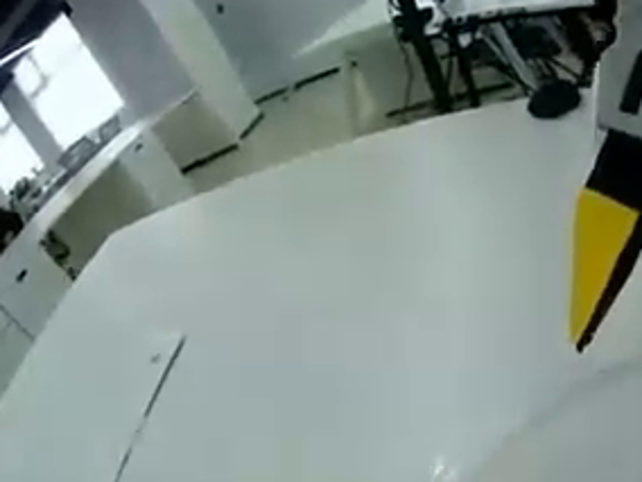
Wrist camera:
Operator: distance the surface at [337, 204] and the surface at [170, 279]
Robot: 315 millimetres
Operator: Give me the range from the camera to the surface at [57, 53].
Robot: 4565 millimetres
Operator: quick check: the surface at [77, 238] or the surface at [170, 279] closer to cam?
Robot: the surface at [170, 279]
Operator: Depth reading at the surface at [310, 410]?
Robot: 406 millimetres
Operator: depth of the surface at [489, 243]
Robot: 471 millimetres
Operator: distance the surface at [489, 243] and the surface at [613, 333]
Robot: 176 millimetres
